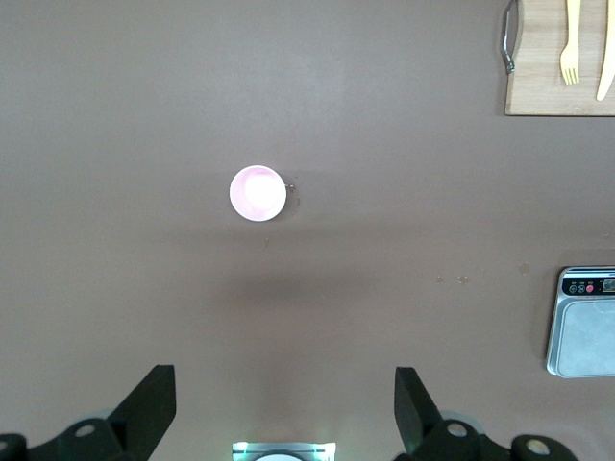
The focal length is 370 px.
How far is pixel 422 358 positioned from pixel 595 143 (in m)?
0.453

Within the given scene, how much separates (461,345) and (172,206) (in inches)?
21.67

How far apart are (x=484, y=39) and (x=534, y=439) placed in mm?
600

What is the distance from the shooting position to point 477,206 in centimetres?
60.6

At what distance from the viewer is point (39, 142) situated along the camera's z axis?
55.8 centimetres

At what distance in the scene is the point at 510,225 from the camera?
2.017ft

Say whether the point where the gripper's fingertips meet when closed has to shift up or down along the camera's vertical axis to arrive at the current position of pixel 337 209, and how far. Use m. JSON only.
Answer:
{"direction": "up", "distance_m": 0.102}

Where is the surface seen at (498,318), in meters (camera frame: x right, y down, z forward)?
(0.331, 0.148, 0.653)

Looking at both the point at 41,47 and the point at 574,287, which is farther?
the point at 574,287

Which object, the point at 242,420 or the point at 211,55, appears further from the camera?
the point at 242,420

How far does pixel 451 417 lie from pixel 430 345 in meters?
0.160

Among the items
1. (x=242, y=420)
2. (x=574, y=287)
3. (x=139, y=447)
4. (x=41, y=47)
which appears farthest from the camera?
(x=242, y=420)

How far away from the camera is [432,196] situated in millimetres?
599

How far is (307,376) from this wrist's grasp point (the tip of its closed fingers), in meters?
0.536

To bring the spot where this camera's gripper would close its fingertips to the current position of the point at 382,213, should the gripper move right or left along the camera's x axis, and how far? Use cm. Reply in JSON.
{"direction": "right", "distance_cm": 12.7}

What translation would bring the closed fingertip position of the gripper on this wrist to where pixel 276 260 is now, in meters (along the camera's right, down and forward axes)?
(-0.046, -0.019, 0.450)

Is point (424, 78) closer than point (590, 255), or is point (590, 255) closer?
point (424, 78)

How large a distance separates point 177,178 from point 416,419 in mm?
540

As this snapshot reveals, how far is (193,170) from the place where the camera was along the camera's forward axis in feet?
1.890

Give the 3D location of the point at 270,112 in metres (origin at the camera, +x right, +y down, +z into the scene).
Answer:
(-0.060, -0.184, 0.560)

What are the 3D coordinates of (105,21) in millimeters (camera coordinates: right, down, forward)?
(-291, -303, 524)

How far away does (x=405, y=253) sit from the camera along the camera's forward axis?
24.38 inches

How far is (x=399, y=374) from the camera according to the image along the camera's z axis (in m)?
0.146

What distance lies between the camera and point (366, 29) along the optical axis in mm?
538

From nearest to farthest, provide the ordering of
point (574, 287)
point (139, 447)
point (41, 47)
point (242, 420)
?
point (139, 447) < point (41, 47) < point (574, 287) < point (242, 420)

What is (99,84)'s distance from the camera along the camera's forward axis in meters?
0.542

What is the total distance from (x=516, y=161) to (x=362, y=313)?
351 millimetres
